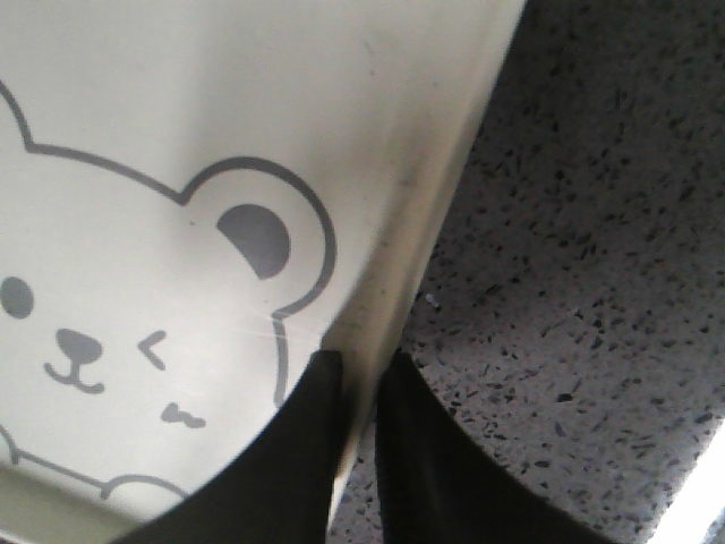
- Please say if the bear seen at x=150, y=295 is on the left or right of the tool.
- Left.
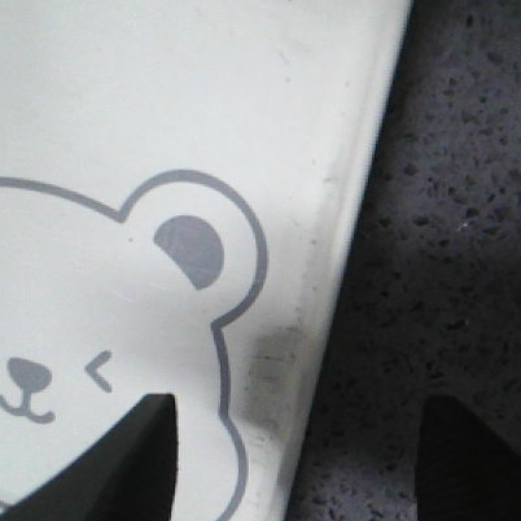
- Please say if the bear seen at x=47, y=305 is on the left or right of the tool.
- Left.
